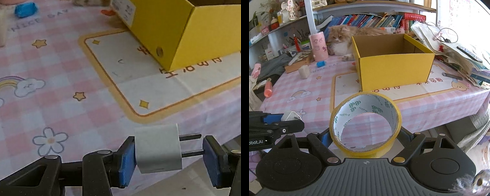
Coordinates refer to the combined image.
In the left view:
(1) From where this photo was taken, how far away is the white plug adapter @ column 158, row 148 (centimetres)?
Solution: ~13.2 centimetres.
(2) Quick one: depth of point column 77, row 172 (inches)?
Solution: ~3.8 inches.
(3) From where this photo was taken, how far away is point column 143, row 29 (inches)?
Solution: ~15.2 inches.
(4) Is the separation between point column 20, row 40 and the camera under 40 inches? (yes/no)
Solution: Yes.
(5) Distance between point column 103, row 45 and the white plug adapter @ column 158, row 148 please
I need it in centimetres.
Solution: ~29.2 centimetres.
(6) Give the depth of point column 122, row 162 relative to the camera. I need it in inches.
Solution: ~4.2 inches.
